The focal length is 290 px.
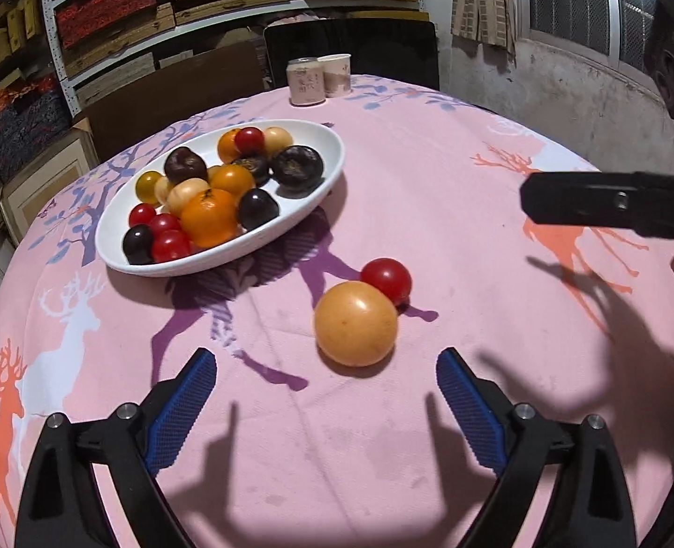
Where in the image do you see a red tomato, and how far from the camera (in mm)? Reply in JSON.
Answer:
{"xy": [385, 278], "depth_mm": 159}

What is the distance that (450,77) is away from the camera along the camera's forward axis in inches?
53.88

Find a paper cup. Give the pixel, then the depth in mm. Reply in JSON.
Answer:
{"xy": [336, 74], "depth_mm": 454}

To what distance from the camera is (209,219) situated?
184mm

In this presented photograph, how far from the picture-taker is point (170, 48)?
827 millimetres

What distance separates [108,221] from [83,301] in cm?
8.5

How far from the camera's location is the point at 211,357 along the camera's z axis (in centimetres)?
10.6

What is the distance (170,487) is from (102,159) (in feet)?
4.552

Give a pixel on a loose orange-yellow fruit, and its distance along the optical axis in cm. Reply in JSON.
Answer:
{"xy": [355, 323], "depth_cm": 13.4}

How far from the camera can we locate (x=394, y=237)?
8.36 inches

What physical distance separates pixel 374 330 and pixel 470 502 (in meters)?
0.102

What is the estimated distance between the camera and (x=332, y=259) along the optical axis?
0.201 m

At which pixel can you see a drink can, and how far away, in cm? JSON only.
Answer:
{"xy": [303, 80], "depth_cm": 42.7}

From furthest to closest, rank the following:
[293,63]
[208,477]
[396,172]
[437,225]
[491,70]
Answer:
[491,70] → [293,63] → [396,172] → [437,225] → [208,477]

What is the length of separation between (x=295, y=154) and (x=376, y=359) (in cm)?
17.6

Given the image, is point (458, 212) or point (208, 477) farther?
point (458, 212)

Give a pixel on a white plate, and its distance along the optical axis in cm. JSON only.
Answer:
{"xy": [310, 199], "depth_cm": 18.7}

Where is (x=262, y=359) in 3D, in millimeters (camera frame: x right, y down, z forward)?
(-42, 48, 155)

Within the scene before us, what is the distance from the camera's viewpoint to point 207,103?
40.86 inches

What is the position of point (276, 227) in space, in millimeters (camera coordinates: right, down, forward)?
(-38, -29, 178)

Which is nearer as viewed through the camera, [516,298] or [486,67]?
[516,298]

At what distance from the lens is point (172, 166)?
0.705 feet
